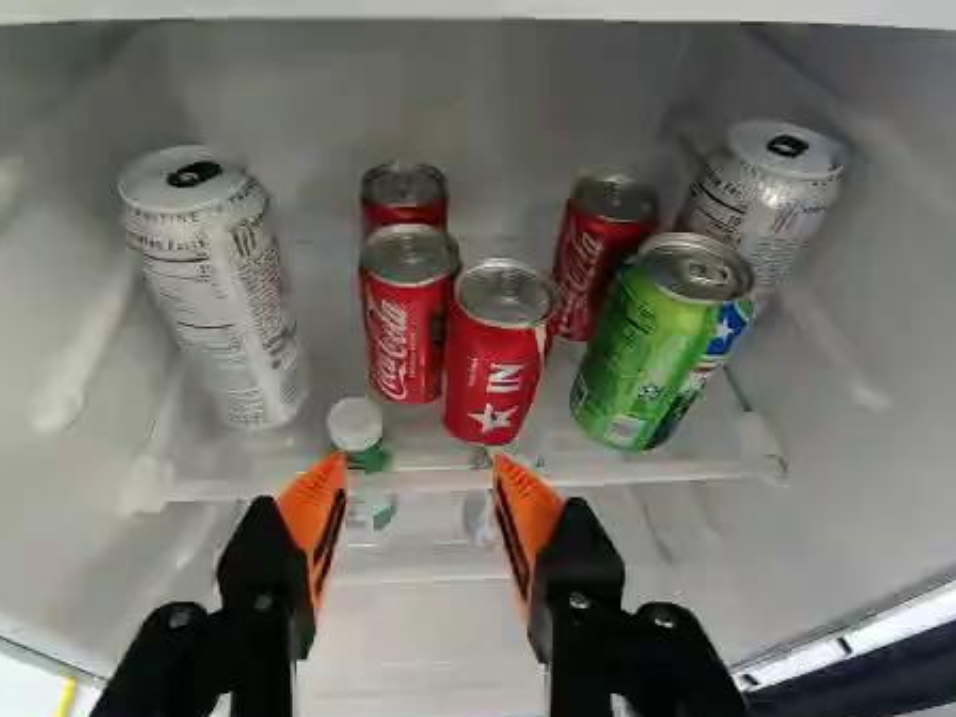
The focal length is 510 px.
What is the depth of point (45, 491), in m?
0.231
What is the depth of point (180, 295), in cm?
23.5
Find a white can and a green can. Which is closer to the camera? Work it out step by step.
White can: pixel (197, 214), depth ~ 21.1 cm
Green can: pixel (658, 321), depth ~ 24.0 cm
Compare the depths: 21.1 < 24.0
Answer: white can
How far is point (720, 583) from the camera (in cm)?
38.0
